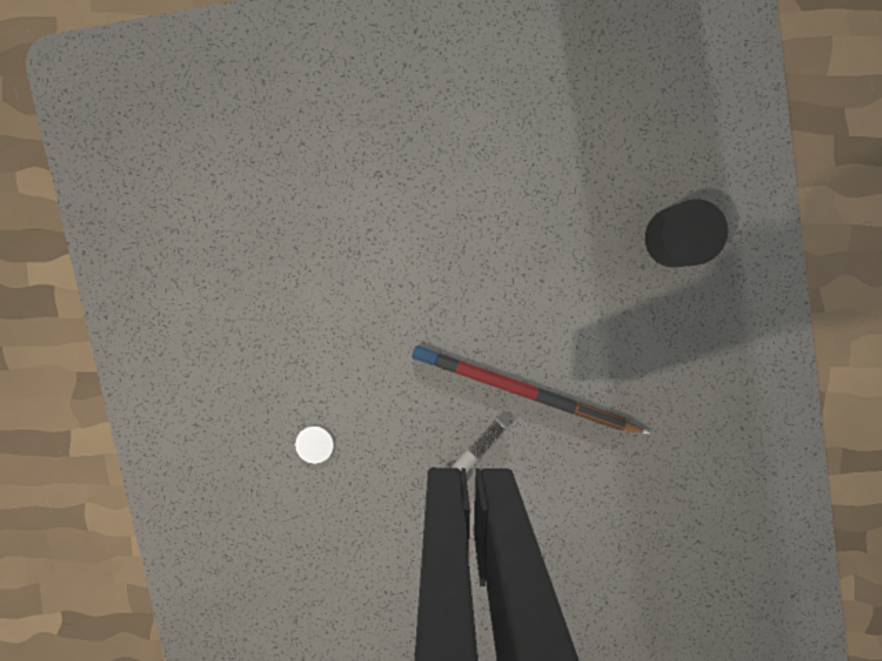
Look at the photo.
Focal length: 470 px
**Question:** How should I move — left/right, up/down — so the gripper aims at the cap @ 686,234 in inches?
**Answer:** 4.2 in to the right, 3.5 in up

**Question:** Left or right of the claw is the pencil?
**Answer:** Right

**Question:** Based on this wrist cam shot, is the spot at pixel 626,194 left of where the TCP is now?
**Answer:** No

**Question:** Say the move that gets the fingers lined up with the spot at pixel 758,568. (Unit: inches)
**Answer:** 6.5 in to the right, 3.5 in down

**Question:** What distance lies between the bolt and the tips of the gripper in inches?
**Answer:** Around 3.7 in

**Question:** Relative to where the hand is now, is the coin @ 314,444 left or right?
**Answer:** Left

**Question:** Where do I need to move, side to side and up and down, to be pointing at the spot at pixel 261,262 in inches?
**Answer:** 4.0 in to the left, 3.0 in up

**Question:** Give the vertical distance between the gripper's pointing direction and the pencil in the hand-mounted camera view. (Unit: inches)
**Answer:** 0.4 in up

